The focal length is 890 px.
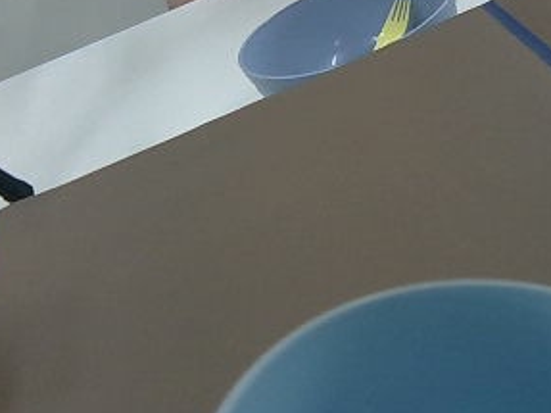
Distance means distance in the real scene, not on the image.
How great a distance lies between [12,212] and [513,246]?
39.9cm

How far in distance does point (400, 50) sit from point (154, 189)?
0.20m

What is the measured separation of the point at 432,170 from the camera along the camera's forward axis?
49.6 cm

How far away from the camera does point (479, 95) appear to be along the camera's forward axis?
1.782ft

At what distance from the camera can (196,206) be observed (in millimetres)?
575

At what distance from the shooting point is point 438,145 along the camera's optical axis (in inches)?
20.33

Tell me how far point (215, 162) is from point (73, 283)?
123mm

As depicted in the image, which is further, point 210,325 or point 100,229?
point 100,229

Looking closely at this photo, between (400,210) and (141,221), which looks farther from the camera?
(141,221)

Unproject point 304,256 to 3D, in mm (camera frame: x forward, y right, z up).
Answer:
(480, 16, -26)

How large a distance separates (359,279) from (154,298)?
0.12m

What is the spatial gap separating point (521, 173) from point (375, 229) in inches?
3.27

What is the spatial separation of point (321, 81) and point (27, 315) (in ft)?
0.83

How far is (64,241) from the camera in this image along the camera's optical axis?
60.8cm

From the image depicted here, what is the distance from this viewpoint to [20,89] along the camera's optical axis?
4.163 ft

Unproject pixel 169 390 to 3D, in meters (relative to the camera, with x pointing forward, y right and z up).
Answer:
(0.437, -0.048, -0.086)

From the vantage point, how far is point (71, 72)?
1248mm

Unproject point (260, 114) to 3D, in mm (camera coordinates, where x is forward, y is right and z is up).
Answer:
(651, -11, 67)

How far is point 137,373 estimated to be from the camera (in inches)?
18.07

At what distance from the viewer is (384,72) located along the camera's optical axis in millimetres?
624
